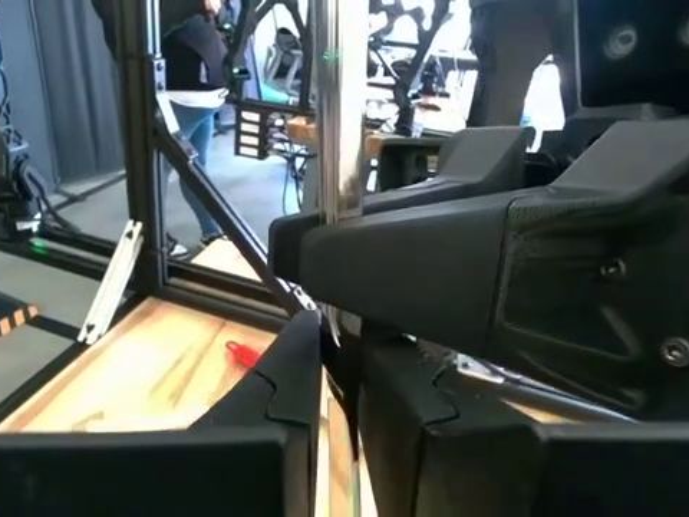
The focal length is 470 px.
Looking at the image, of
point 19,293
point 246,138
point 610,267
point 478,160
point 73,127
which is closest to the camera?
point 610,267

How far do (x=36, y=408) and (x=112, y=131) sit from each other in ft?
9.723

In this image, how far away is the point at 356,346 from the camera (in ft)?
0.300

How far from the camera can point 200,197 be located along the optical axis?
0.511 meters

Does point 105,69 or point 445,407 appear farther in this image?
point 105,69

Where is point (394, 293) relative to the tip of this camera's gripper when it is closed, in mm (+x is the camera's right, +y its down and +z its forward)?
(9, -12, -27)

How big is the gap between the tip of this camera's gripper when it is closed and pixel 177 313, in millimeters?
516

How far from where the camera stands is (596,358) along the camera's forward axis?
0.306 feet

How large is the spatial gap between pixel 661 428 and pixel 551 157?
0.114 metres

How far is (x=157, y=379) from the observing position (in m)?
0.476

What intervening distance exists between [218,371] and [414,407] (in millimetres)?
472

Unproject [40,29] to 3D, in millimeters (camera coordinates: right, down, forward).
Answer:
(-1554, -1176, 2227)

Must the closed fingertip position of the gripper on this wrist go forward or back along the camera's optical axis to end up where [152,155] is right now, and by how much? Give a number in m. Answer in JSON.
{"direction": "forward", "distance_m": 0.394}

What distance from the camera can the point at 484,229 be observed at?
0.082m

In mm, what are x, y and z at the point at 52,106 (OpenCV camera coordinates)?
(-1610, -837, 2414)

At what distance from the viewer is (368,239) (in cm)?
8.1

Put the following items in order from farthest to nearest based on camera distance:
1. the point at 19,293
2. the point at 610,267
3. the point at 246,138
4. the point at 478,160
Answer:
the point at 19,293, the point at 246,138, the point at 478,160, the point at 610,267

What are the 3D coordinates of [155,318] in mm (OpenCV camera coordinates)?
(-236, 74, 564)

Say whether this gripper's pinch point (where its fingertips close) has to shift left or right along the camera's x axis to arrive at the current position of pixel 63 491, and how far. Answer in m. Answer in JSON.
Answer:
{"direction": "left", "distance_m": 0.021}

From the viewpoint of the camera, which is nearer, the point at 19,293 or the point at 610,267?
the point at 610,267

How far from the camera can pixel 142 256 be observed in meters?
0.565

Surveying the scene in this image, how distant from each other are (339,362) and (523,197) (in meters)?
0.046

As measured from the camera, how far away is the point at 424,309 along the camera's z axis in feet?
0.274

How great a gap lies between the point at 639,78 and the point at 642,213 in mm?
66

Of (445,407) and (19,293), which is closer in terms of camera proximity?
(445,407)

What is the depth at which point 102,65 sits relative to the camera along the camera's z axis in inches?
106.01
